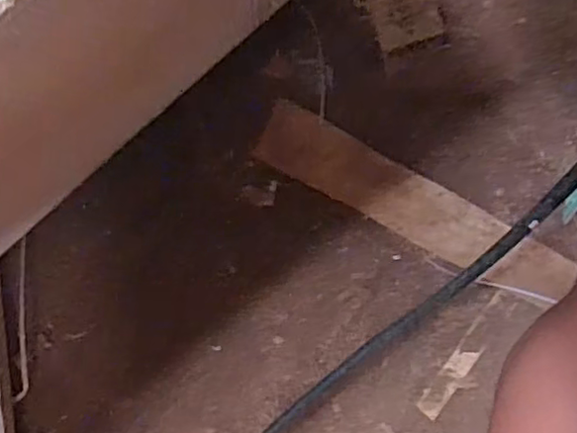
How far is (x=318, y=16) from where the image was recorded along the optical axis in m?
0.44

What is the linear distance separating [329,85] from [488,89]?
0.363 ft

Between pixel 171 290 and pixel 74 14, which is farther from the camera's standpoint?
pixel 171 290

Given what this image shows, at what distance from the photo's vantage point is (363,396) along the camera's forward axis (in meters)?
0.50

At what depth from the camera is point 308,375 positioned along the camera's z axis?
484mm

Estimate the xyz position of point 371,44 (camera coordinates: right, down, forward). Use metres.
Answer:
(0.056, -0.115, 0.448)

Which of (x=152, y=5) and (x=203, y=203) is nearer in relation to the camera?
(x=152, y=5)

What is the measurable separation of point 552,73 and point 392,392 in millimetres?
259

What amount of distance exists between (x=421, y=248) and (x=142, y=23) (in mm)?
249

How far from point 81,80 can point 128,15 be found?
49mm

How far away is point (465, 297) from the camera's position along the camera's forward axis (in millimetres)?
496

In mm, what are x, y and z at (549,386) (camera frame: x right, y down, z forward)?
(85, 55, 210)

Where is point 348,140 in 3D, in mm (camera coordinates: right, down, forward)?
(42, -53, 462)

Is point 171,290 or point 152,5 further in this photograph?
point 171,290

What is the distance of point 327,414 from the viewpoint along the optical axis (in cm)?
49.3

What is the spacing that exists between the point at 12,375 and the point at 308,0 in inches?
13.18

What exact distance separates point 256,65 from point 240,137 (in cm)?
5.0

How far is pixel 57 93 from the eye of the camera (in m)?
0.40

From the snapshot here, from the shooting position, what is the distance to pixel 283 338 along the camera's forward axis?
0.48m

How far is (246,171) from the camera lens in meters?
0.46

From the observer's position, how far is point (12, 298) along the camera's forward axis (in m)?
0.46
